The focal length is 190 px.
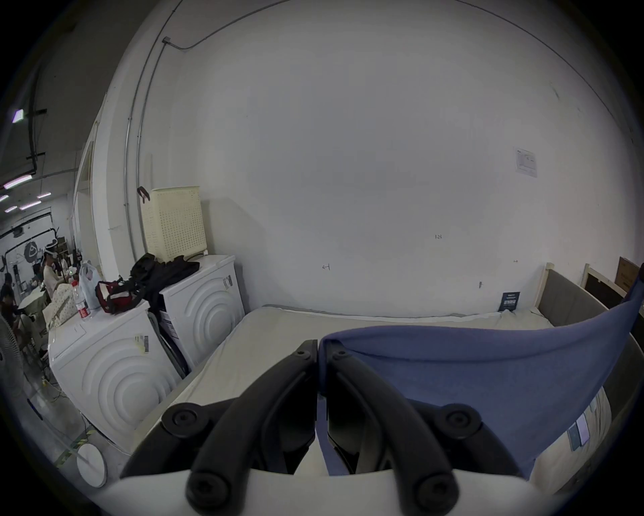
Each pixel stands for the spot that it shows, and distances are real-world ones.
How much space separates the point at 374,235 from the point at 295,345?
703mm

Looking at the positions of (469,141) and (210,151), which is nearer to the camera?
(469,141)

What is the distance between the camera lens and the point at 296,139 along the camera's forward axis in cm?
97.1

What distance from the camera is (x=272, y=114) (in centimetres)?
94.1

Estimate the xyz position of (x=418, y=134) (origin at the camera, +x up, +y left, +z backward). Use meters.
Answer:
(0.668, -0.518, -0.805)

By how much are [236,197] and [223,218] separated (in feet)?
0.649

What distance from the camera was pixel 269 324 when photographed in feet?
2.998

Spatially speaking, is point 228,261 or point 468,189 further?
point 228,261

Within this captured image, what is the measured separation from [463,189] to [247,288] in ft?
5.175

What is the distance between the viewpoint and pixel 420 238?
97.7cm

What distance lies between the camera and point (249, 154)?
1059 mm

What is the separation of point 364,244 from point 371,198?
10.31 inches

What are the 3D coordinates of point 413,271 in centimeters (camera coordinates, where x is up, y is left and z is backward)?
(-7.4, -53.3, -104.1)

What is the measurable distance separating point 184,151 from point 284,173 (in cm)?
101.2

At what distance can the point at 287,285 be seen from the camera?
127.3 centimetres

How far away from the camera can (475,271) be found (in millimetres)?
935

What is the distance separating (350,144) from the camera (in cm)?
91.6

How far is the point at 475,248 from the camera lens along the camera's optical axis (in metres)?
0.899

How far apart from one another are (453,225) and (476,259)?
0.915ft

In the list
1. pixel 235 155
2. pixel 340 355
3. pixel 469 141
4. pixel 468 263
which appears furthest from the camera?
pixel 235 155

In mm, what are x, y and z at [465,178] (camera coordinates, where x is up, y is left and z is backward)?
(444, -794, -808)

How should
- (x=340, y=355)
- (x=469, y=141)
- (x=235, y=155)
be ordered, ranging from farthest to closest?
(x=235, y=155) > (x=469, y=141) > (x=340, y=355)

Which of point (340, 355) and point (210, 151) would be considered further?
point (210, 151)
